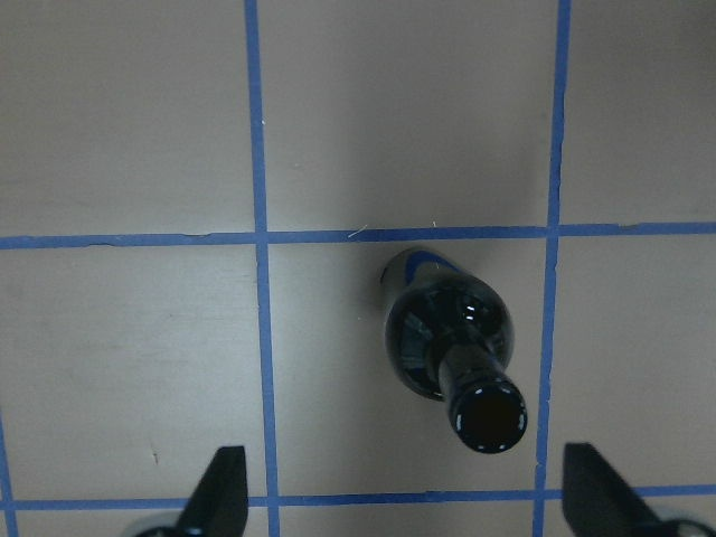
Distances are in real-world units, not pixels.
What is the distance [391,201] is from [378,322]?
103mm

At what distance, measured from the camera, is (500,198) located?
1.391 feet

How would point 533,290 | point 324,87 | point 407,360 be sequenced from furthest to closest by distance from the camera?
point 533,290
point 324,87
point 407,360

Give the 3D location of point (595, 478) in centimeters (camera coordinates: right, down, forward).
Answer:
(5.6, 5.1, 12.5)

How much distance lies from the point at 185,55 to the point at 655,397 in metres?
0.488

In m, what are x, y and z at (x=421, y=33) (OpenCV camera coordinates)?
(0.045, -0.183, 0.403)

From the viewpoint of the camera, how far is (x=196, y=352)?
0.445 metres

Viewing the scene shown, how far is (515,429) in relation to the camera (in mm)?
195

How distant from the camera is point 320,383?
45.0 centimetres

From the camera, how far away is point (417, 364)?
10.76 inches

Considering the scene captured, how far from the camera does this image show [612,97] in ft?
1.350

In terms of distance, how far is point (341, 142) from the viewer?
1.366 feet

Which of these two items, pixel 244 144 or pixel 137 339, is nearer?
pixel 244 144

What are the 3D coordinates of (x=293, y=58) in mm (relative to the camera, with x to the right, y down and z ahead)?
(-54, -164, 406)

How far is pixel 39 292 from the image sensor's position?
0.436m

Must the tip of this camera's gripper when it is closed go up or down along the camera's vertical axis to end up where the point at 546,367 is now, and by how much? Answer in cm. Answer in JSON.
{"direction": "down", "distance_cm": 2.8}

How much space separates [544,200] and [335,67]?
0.656ft

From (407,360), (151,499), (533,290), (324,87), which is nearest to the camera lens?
(407,360)

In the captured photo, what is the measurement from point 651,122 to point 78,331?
506 millimetres

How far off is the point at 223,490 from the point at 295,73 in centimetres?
35.2

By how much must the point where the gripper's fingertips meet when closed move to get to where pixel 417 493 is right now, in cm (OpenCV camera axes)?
(3.8, 14.6, 30.7)

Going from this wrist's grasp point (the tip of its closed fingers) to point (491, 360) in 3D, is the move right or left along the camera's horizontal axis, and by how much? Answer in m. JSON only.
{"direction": "right", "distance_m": 0.044}

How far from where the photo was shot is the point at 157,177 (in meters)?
0.420

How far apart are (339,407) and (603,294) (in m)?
0.246

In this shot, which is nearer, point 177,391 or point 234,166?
point 234,166

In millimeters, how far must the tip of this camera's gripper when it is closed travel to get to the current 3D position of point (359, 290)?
279
